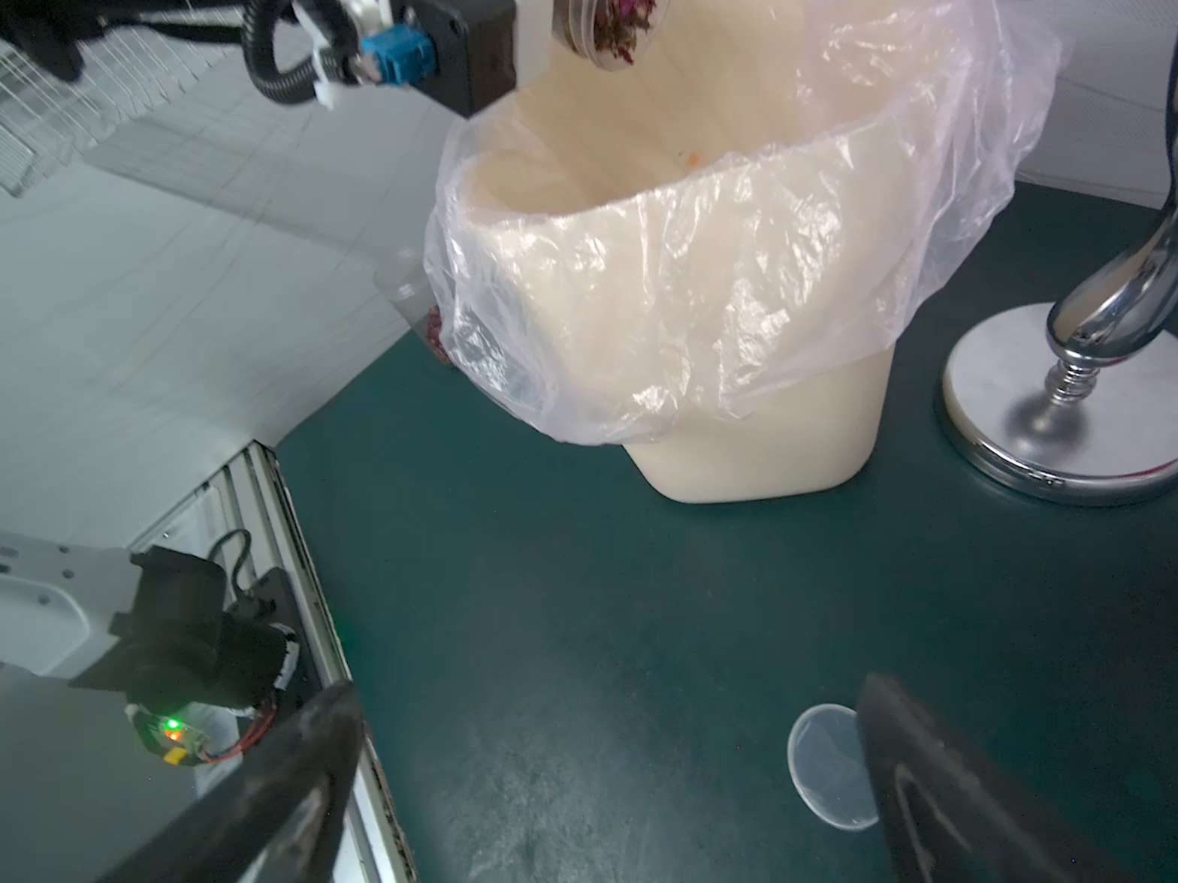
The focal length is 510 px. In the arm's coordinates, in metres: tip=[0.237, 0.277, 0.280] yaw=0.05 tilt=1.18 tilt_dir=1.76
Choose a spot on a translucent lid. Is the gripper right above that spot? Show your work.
Translucent lid: at (826, 753)
Going straight down, the gripper lands at: (757, 817)
Gap right in the image ≈ 0.044 m
Gap up in the image ≈ 0.028 m
Image right, in the arm's axes = (cos(yaw), sin(yaw)) = (cos(0.05), sin(0.05)) = (0.999, 0.050)
Image up, in the arm's axes = (-sin(yaw), cos(yaw)) = (-0.050, 0.999)
Move = gap right × image right + gap up × image up = 0.044 × (0.999, 0.050) + 0.028 × (-0.050, 0.999) = (0.043, 0.030) m
Target = tip + move = (0.237, 0.277) + (0.043, 0.030) = (0.280, 0.307) m
Distance to move = √(0.043² + 0.030²) = 0.052 m
Lined up (within 0.02 m)? 0.052 ≥ 0.02, so no
